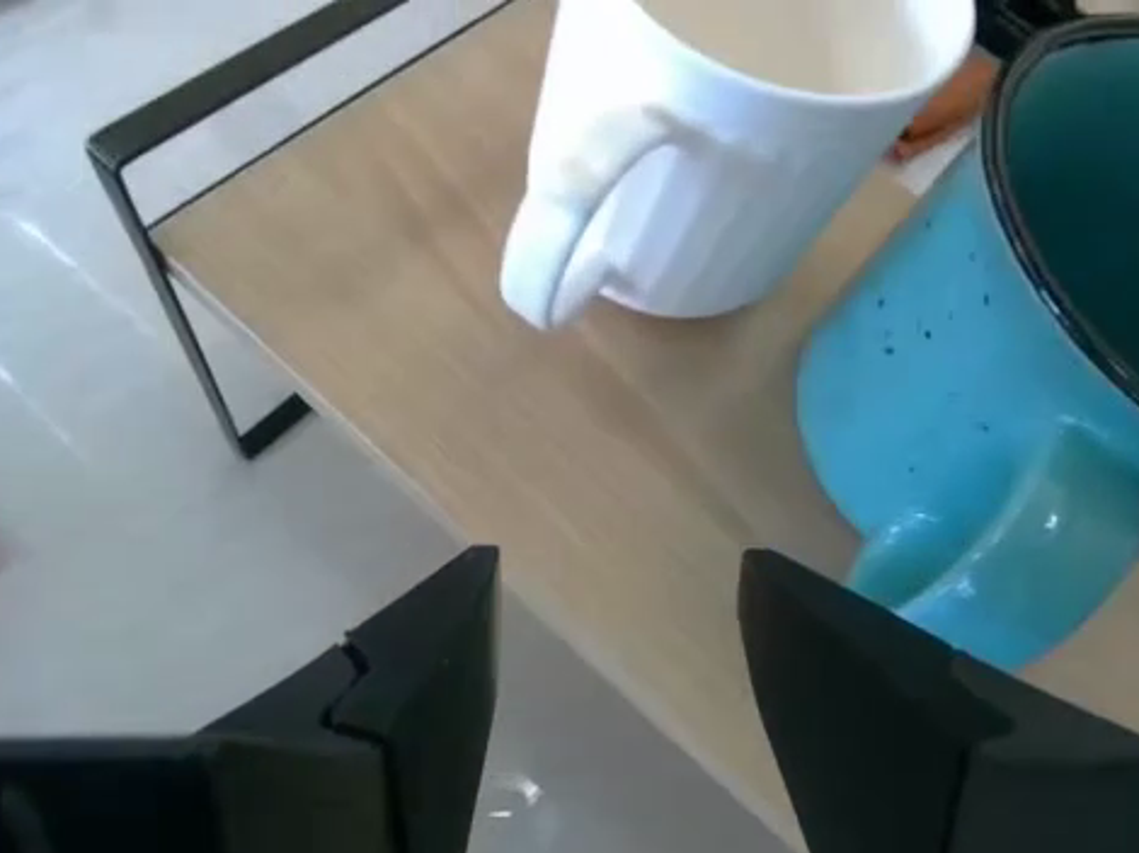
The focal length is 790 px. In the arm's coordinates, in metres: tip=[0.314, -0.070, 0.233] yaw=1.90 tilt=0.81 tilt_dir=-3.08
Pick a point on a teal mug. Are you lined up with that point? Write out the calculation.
Teal mug: at (1060, 376)
Where the gripper would land if lowered straight down: (422, 723)
Error right in the image ≈ 0.080 m
Error up in the image ≈ 0.039 m
Image right, in the arm's axes = (cos(yaw), sin(yaw)) = (cos(1.90), sin(1.90)) = (-0.323, 0.946)
Image up, in the arm's axes = (-sin(yaw), cos(yaw)) = (-0.946, -0.323)
Move = error right × image right + error up × image up = 0.080 × (-0.323, 0.946) + 0.039 × (-0.946, -0.323) = (-0.063, 0.063) m
Target = tip + move = (0.314, -0.070) + (-0.063, 0.063) = (0.251, -0.007) m
Length of the move = √((-0.063)² + 0.063²) = 0.089 m
Lined up (within 0.02 m)? 0.089 ≥ 0.02, so no
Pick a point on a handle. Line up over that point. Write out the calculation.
Handle: at (553, 279)
Where the gripper would land if lowered straight down: (422, 723)
Error right in the image ≈ -0.003 m
Error up in the image ≈ 0.069 m
Image right, in the arm's axes = (cos(yaw), sin(yaw)) = (cos(1.90), sin(1.90)) = (-0.323, 0.946)
Image up, in the arm's axes = (-sin(yaw), cos(yaw)) = (-0.946, -0.323)
Move = error right × image right + error up × image up = -0.003 × (-0.323, 0.946) + 0.069 × (-0.946, -0.323) = (-0.064, -0.025) m
Target = tip + move = (0.314, -0.070) + (-0.064, -0.025) = (0.250, -0.095) m
Length of the move = √((-0.064)² + (-0.025)²) = 0.069 m
Lined up already (within 0.02 m)? 0.069 ≥ 0.02, so no
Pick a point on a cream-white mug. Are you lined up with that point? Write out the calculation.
Cream-white mug: at (730, 105)
Where the gripper would land if lowered straight down: (422, 723)
Error right in the image ≈ 0.023 m
Error up in the image ≈ 0.092 m
Image right, in the arm's axes = (cos(yaw), sin(yaw)) = (cos(1.90), sin(1.90)) = (-0.323, 0.946)
Image up, in the arm's axes = (-sin(yaw), cos(yaw)) = (-0.946, -0.323)
Move = error right × image right + error up × image up = 0.023 × (-0.323, 0.946) + 0.092 × (-0.946, -0.323) = (-0.094, -0.008) m
Target = tip + move = (0.314, -0.070) + (-0.094, -0.008) = (0.220, -0.078) m
Length of the move = √((-0.094)² + (-0.008)²) = 0.094 m
Lined up (within 0.02 m)? 0.094 ≥ 0.02, so no
